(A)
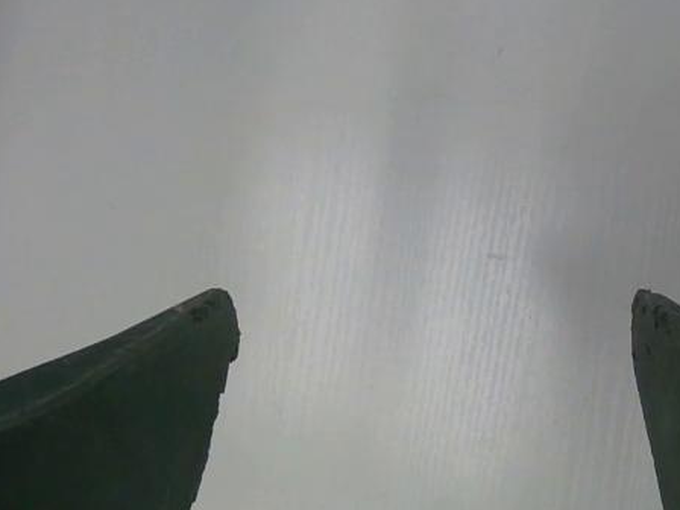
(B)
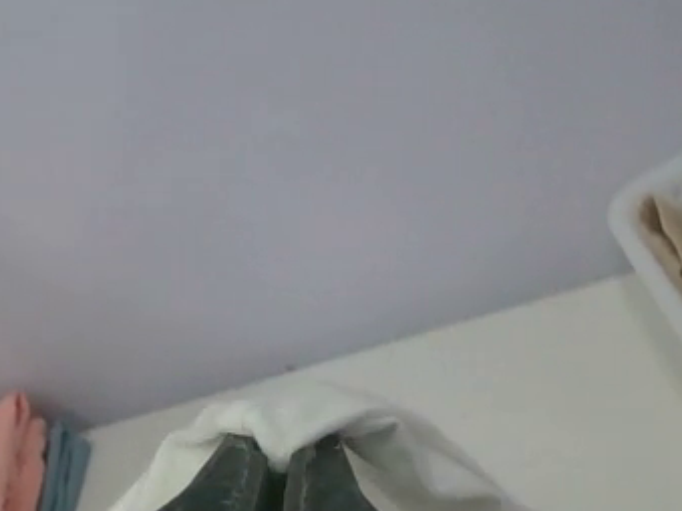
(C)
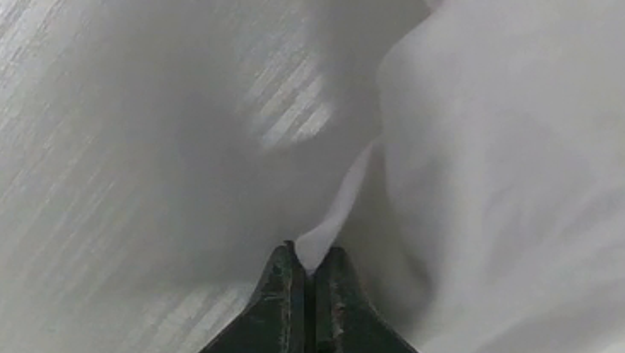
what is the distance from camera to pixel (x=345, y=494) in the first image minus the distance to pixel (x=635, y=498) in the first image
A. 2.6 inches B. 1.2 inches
A
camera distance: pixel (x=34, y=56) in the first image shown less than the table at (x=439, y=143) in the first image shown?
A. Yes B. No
B
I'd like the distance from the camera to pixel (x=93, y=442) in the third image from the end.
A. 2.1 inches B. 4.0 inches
B
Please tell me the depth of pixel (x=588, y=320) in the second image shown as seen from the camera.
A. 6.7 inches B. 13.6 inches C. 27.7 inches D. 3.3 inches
C
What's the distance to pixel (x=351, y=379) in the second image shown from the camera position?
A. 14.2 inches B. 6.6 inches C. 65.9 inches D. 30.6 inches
D
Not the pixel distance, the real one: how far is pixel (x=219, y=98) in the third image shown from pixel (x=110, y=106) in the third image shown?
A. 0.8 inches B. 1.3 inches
A
